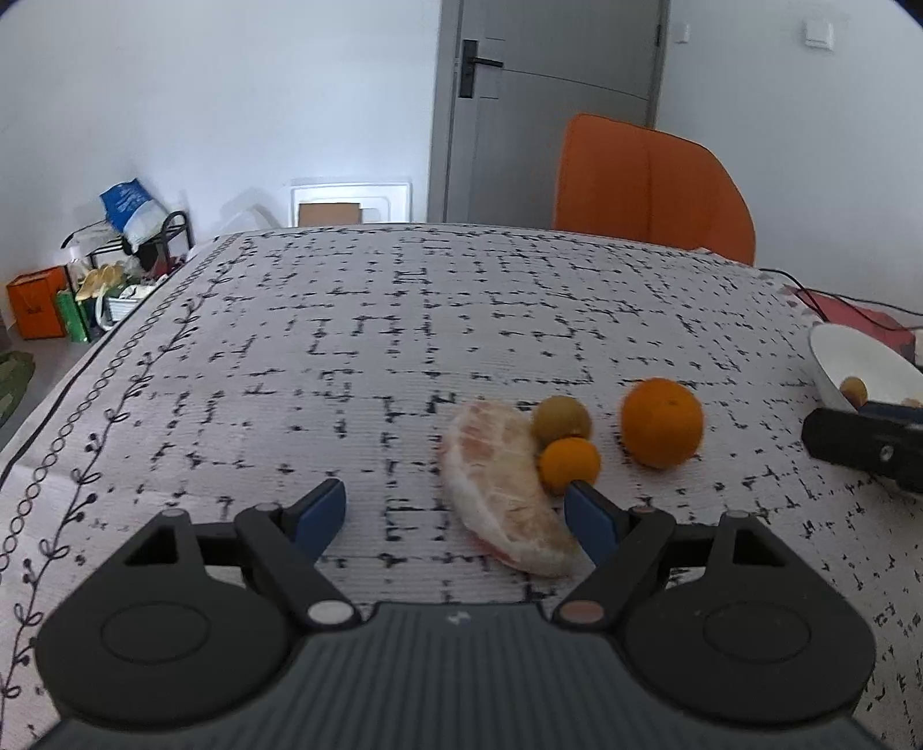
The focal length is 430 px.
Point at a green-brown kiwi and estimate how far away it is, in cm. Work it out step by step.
Pixel: (561, 420)
Edges: (530, 427), (588, 412)
Size in the image = sqrt((588 - 530)**2 + (427 - 412)**2) = 60 px
True size ~ 2.7 cm
Depth = focal length * true size / size in the image = 430 * 2.7 / 60 = 19.4 cm
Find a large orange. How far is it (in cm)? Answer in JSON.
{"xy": [661, 423], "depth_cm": 16.9}
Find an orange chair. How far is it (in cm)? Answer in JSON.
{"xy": [651, 185], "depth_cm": 69.7}
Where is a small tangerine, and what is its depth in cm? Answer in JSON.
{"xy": [569, 465], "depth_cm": 16.1}
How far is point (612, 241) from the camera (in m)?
0.46
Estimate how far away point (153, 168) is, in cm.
126.7
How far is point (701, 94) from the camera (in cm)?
106.0
